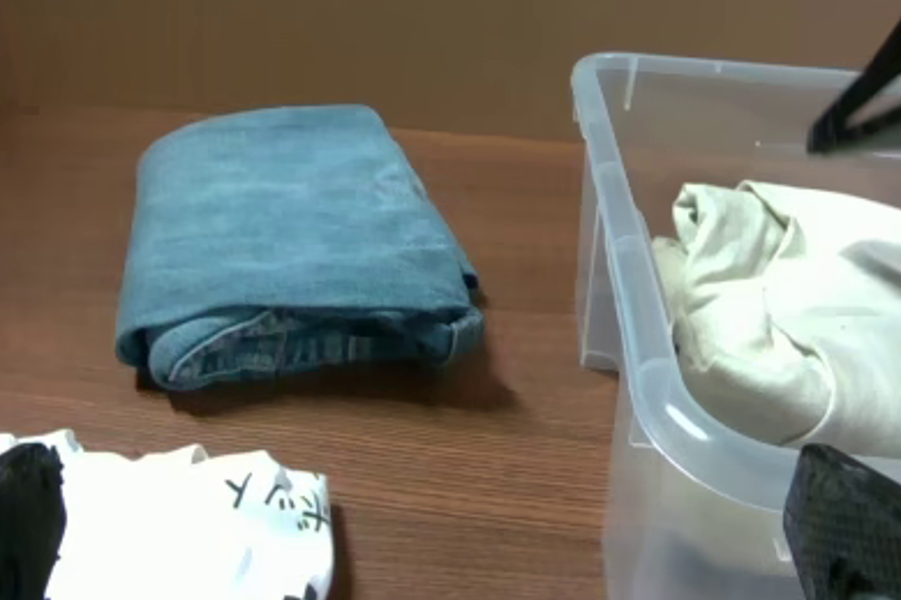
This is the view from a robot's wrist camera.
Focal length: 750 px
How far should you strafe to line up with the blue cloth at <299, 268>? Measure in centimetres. 6.3 centimetres to the left or so.
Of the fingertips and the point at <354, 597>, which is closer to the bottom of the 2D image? The point at <354, 597> is nearer the bottom of the 2D image than the fingertips.
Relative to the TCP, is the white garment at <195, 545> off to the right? no
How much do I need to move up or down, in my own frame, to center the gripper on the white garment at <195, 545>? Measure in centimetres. I'd say 13.1 centimetres down.
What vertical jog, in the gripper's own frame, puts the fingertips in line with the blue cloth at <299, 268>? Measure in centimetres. The gripper should go 10.5 centimetres down.
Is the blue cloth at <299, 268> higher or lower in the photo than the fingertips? In the photo, the blue cloth at <299, 268> appears higher than the fingertips.
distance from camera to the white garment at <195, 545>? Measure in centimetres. Estimated at 24.4 centimetres.
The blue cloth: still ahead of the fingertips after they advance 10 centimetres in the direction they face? yes
